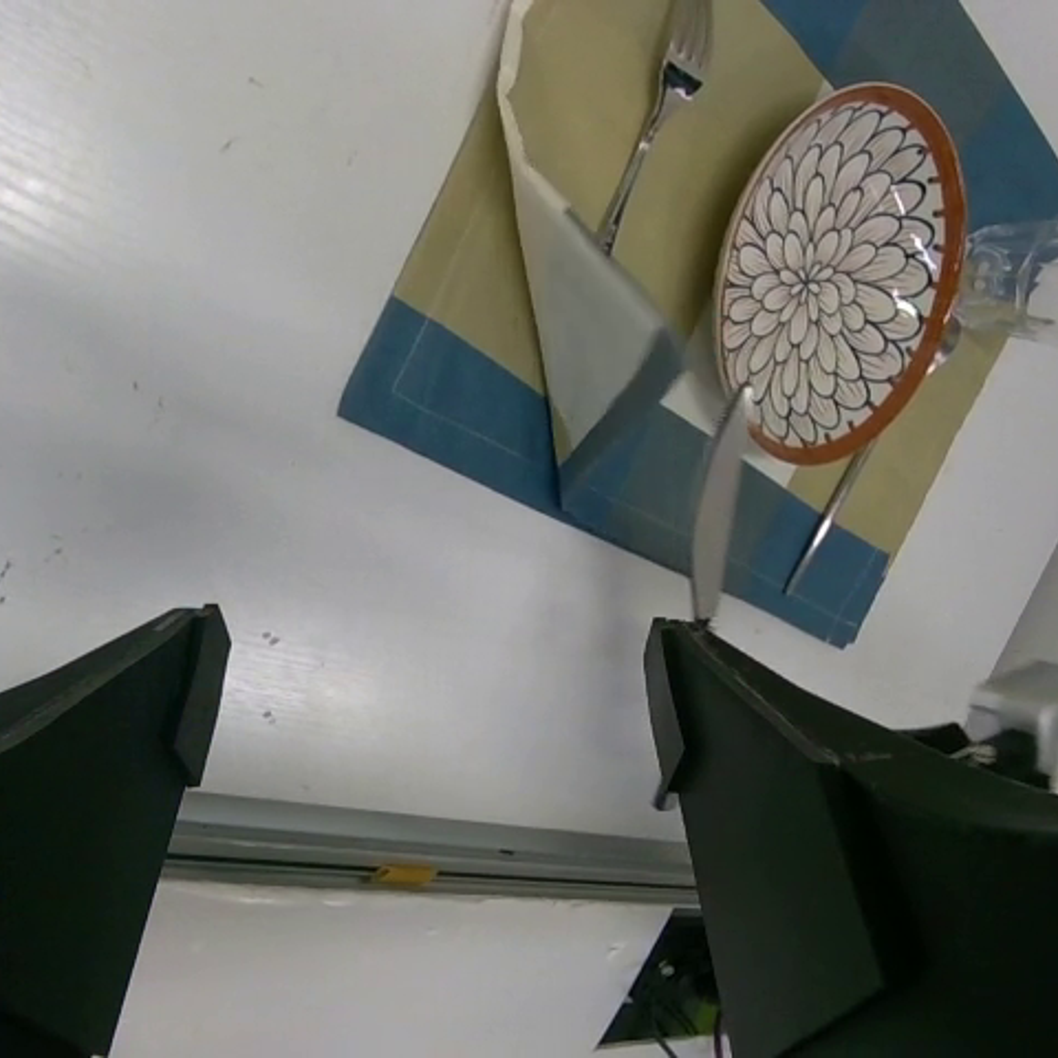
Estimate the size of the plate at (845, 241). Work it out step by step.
Physical size ≈ 20.4 cm
Edge pixels: (777, 457), (900, 89)
Size in the image = √((900 - 777)² + (457 - 89)²) = 388 px
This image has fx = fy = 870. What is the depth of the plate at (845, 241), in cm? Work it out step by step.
Distance = focal length × physical size / size in the image = 870 × 20.4 / 388 = 45.7 cm
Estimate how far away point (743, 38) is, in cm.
42.9
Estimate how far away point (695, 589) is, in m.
0.537
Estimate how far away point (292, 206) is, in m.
0.347
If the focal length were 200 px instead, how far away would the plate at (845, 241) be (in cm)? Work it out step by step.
Distance = focal length × physical size / size in the image = 200 × 20.4 / 388 = 10.5 cm
